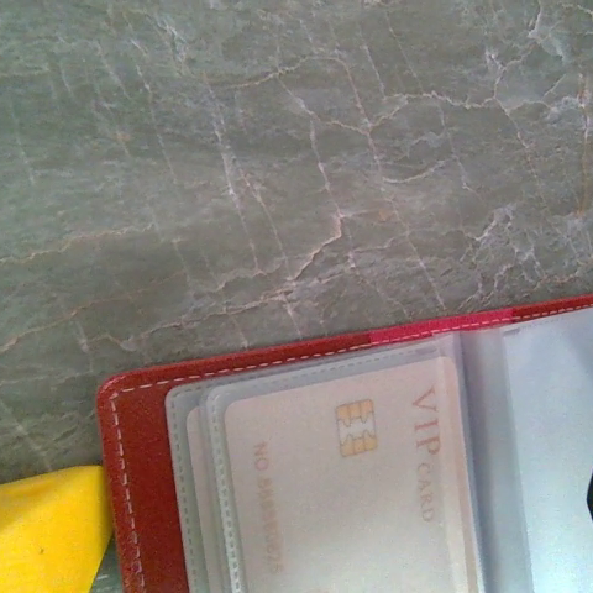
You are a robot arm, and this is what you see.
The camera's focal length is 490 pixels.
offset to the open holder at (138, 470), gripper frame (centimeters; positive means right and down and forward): [-4, 0, 0]
